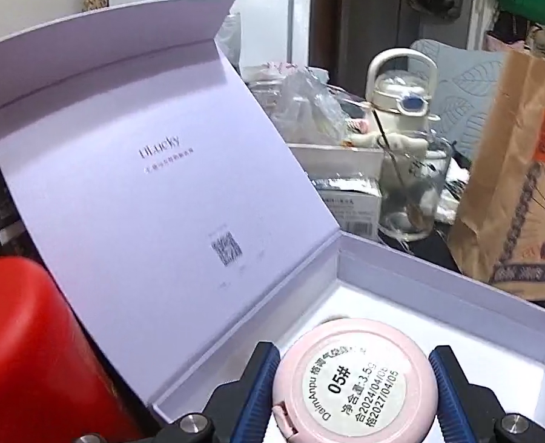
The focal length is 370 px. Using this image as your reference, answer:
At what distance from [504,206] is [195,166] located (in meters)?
0.249

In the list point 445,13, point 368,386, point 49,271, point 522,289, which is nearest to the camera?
point 368,386

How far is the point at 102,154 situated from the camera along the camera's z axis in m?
0.235

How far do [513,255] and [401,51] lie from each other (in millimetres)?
294

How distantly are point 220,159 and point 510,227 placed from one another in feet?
0.807

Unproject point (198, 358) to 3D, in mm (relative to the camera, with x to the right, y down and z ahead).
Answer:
(-50, 85, 225)

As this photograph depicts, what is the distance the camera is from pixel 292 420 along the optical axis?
0.091 metres

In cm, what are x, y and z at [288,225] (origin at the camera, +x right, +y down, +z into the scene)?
(1.3, 0.3, 30.1)

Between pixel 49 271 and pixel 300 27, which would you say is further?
pixel 300 27

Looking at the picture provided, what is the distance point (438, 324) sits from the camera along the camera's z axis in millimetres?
297

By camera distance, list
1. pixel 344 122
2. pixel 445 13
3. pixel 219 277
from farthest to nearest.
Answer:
pixel 445 13, pixel 344 122, pixel 219 277

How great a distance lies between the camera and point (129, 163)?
0.800 ft

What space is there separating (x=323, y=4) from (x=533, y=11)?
8.030 feet

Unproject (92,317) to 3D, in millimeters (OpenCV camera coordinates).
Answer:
(-109, 52, 197)

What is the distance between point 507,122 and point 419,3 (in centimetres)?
209.0

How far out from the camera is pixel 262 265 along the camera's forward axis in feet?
0.901

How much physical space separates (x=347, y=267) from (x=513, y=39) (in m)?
1.864

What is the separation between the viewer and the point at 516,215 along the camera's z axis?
26.1cm

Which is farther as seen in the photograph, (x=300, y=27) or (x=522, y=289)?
(x=300, y=27)

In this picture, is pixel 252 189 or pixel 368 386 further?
pixel 252 189

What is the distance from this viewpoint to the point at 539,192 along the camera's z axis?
0.249 m

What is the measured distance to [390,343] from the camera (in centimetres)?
10.2

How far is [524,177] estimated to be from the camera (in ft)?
0.794
